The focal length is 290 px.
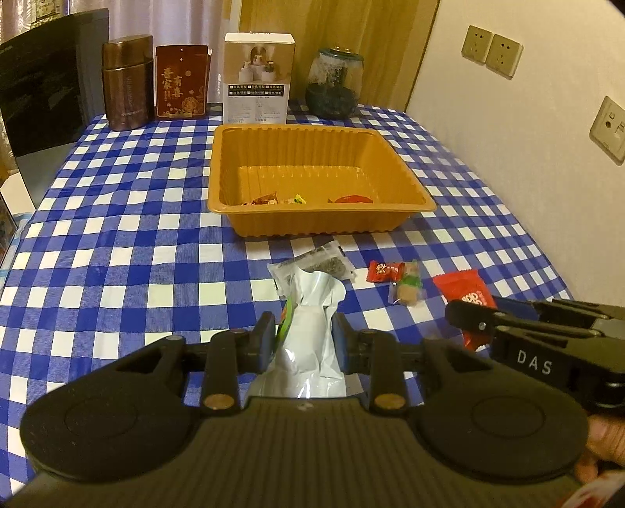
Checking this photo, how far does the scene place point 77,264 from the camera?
0.876 ft

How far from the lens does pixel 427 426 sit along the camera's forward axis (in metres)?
0.049

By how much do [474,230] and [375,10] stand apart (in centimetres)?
57.6

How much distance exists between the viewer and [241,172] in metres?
0.438

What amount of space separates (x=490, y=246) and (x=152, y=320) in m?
0.488

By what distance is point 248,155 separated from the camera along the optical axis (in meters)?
0.441

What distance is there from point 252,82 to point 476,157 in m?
0.519

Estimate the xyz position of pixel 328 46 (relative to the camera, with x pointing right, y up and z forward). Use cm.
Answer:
(5.8, 49.1, 58.8)

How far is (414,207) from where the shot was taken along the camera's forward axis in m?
0.333

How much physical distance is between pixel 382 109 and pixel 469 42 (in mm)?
330

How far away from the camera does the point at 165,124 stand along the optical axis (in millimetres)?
518

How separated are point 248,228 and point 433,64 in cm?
70.2

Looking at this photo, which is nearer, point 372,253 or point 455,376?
point 455,376

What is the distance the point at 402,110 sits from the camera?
0.781m

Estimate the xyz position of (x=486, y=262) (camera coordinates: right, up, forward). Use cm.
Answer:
(27.7, -2.3, 38.3)

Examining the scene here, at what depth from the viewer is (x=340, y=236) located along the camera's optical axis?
37.2 cm

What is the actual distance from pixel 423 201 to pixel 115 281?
1.248ft

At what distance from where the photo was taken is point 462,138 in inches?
23.73

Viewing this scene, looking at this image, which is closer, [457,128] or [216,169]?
[216,169]

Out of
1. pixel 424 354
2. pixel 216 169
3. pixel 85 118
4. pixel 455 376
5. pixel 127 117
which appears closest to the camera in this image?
pixel 455 376

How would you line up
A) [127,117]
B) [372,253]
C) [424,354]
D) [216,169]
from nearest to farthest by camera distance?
[424,354] < [216,169] < [372,253] < [127,117]

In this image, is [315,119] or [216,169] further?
[315,119]

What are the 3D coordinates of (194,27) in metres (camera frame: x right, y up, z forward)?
(-0.521, 1.041, 1.013)
